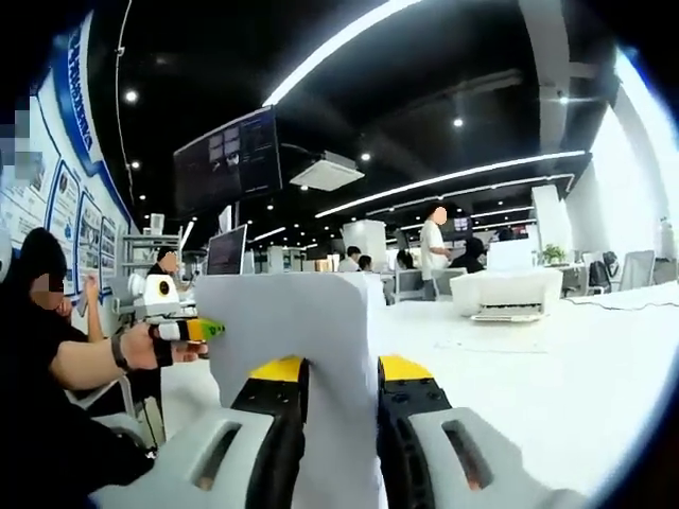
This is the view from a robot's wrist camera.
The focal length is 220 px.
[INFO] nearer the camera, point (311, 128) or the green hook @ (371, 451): Green hook not visible.
[INFO] depth at point (357, 334): 10.7 centimeters.
